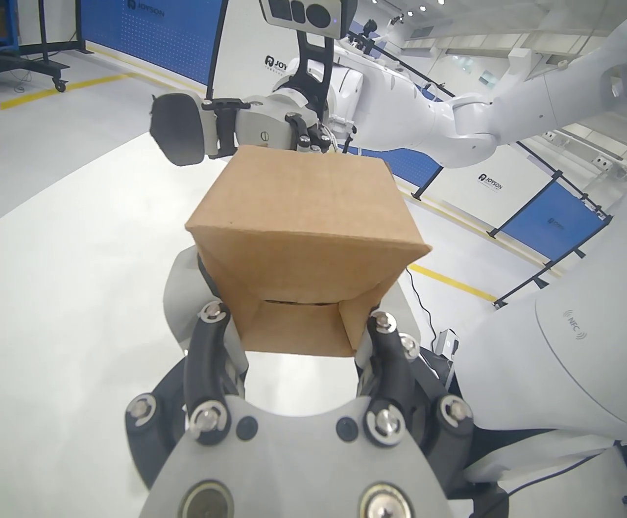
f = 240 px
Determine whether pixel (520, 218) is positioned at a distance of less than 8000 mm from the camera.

Yep.

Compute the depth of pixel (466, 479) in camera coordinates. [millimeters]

About 553 mm.

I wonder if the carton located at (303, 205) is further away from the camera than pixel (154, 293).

Nope.

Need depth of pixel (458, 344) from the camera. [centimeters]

About 136.9 cm.

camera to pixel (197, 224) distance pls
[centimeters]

About 7.2 cm.

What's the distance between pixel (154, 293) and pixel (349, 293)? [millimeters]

About 307 mm.

